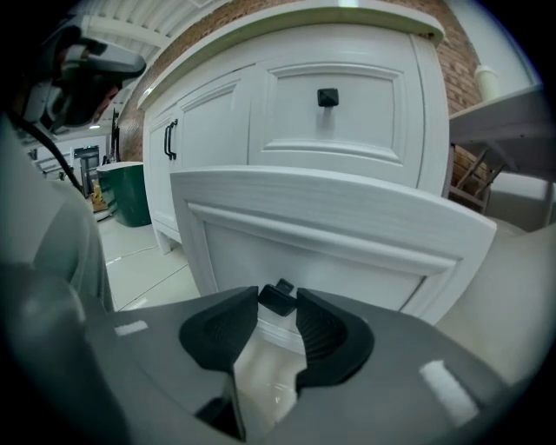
the spot at pixel column 175, row 122 depth from viewpoint (cm)	27.0
the spot at pixel column 222, row 127 depth from viewpoint (cm)	22.6
the spot at pixel column 377, row 170 depth from viewpoint (cm)	15.6
the spot at pixel column 215, row 140 depth from viewpoint (cm)	24.3
the spot at pixel column 366, row 147 depth from viewpoint (cm)	15.4
the spot at pixel column 302, row 102 depth from viewpoint (cm)	16.2
d(the spot at pixel column 377, row 170, the spot at pixel column 366, row 147) (cm)	3.8
3D dist the spot at pixel column 175, row 122 to the spot at pixel column 302, row 102 (cm)	38.2
